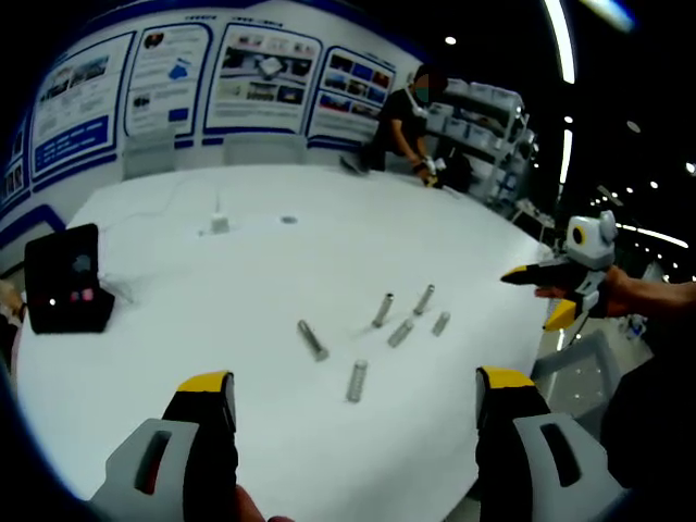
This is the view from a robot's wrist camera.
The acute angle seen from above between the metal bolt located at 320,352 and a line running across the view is 52 degrees.
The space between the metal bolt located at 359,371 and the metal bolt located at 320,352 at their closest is 35 mm.
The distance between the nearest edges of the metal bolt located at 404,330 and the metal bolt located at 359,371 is 53 mm.
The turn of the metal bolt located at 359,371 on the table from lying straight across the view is 78 degrees.
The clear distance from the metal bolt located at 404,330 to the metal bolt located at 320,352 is 93 mm.
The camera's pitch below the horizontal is 33 degrees.
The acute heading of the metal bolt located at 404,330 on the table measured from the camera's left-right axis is 47 degrees.
